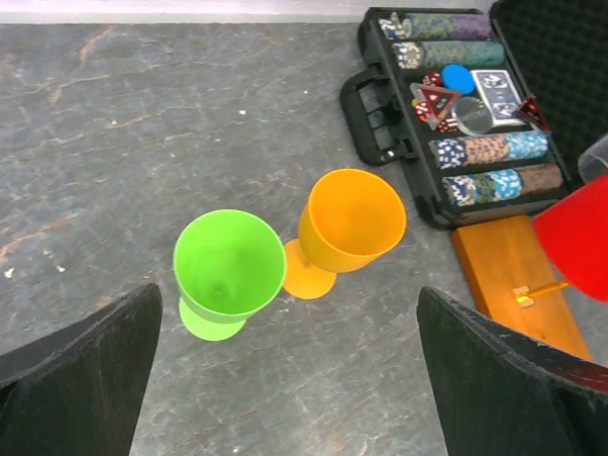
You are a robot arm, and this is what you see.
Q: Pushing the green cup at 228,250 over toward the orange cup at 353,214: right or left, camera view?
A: right
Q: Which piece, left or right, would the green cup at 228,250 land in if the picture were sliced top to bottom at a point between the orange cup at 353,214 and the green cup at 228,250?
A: left
